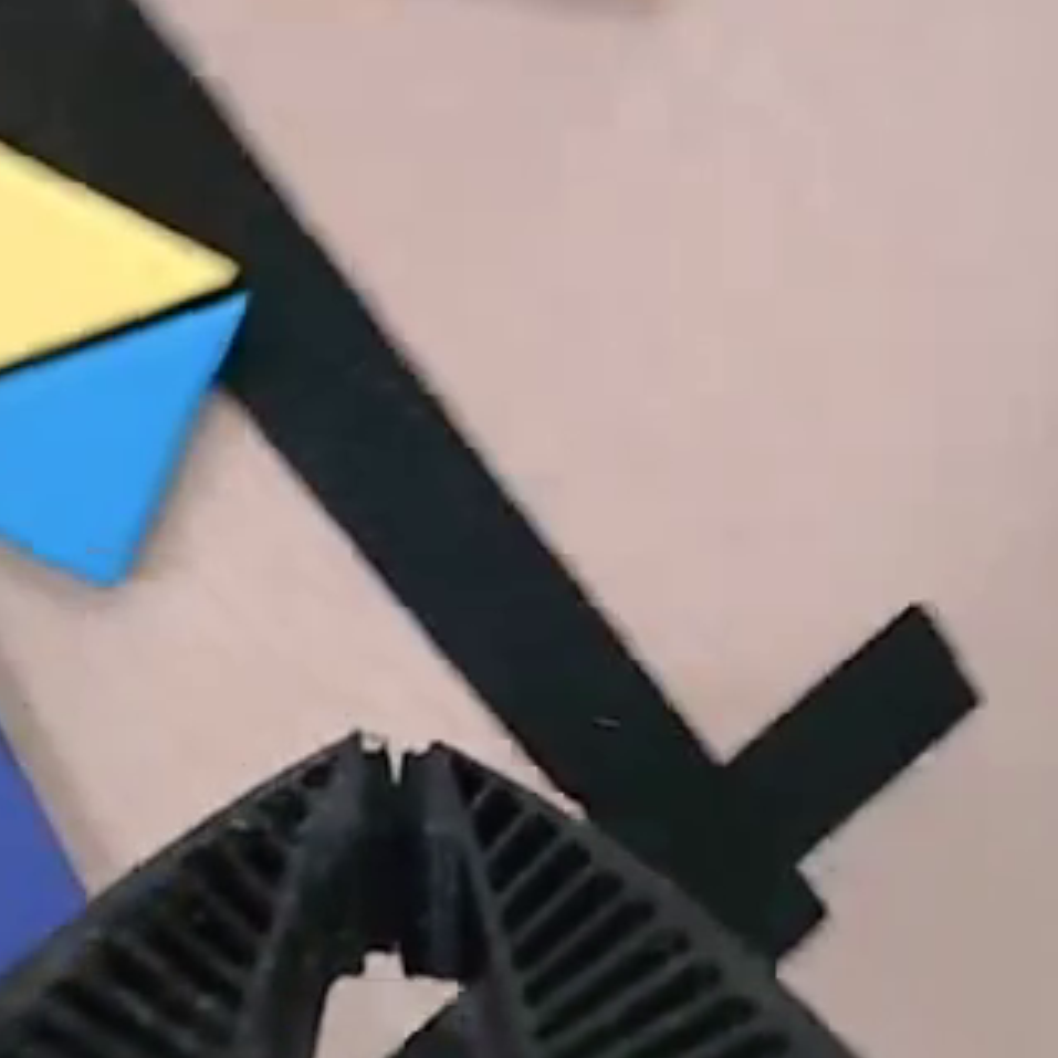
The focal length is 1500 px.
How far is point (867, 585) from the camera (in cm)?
19.3
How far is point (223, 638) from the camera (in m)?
0.17
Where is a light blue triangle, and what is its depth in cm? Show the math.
Pixel: (51, 456)
Edge pixels: (25, 366), (101, 581)
Size in the image = sqrt((101 - 25)**2 + (581 - 366)**2) = 228 px
Actual size ~ 2.4 cm
Distance = focal length * actual size / size in the image = 1500 * 2.4 / 228 = 15.8 cm
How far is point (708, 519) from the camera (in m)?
0.19
